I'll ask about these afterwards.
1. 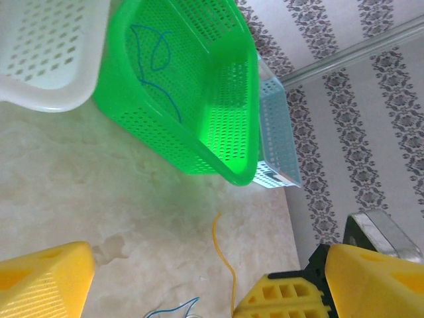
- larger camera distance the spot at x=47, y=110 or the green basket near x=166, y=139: The green basket near x=166, y=139
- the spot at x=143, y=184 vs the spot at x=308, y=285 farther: The spot at x=143, y=184
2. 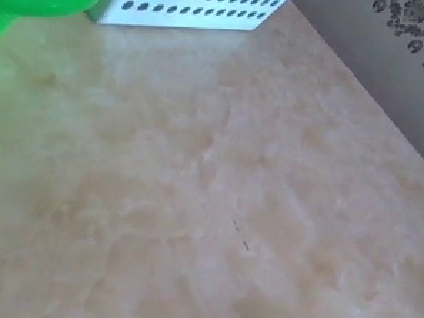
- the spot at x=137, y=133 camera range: 34.2 centimeters
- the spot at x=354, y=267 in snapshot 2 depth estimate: 41.3 centimeters
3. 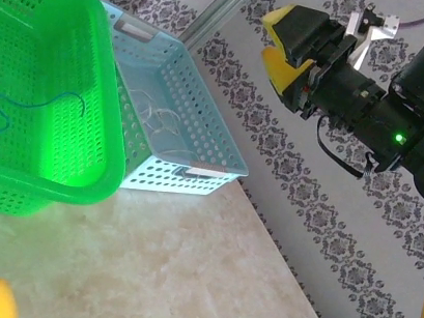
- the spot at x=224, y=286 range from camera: 55.6 centimeters
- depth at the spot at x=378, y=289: 71.5 centimeters
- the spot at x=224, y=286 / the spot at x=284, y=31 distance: 34.0 centimeters
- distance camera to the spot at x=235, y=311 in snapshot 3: 54.4 centimeters
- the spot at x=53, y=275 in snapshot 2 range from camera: 24.8 centimeters
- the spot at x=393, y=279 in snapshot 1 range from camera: 6.6 centimeters
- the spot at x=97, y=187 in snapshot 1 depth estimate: 27.6 centimeters
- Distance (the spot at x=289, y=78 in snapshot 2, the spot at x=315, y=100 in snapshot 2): 3.3 centimeters
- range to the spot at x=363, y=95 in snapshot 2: 60.5 centimeters
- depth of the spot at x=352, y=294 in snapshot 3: 74.0 centimeters
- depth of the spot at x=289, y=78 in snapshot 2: 51.8 centimeters
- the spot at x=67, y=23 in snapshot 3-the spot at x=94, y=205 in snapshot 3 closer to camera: The spot at x=94, y=205 in snapshot 3
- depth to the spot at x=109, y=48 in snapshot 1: 22.1 centimeters
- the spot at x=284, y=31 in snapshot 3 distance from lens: 41.0 centimeters
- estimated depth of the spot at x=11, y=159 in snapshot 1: 21.7 centimeters
